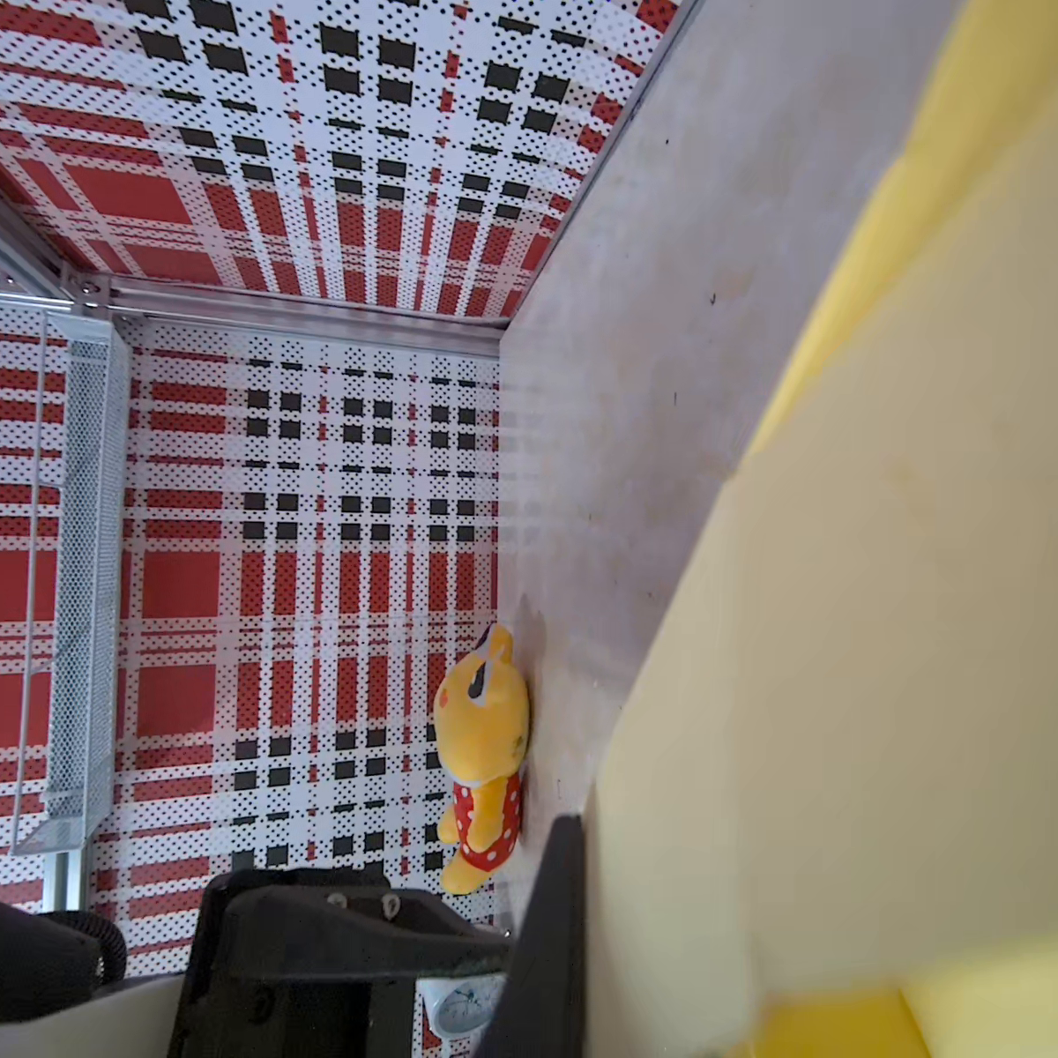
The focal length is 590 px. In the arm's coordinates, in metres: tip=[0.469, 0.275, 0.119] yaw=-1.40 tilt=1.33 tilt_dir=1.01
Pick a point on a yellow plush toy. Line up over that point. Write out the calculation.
Yellow plush toy: at (483, 761)
Spot straight below the gripper: (1044, 803)
Offset right in the picture ≈ -0.422 m
Offset up in the picture ≈ -0.040 m, ignoring height (the point only appears above the landing spot because of the viewpoint)
Picture right, in the arm's axes = (cos(yaw), sin(yaw)) = (cos(-1.40), sin(-1.40)) = (0.170, -0.985)
Picture up, in the arm's axes = (-sin(yaw), cos(yaw)) = (0.985, 0.170)
Move = offset right × picture right + offset up × picture up = -0.422 × (0.170, -0.985) + (-0.040) × (0.985, 0.170) = (-0.111, 0.409) m
Goal = tip + move = (0.469, 0.275) + (-0.111, 0.409) = (0.358, 0.684) m
Distance to move = √((-0.111)² + 0.409²) = 0.424 m
Lined up before moving (within 0.02 m)? 0.424 ≥ 0.02, so no
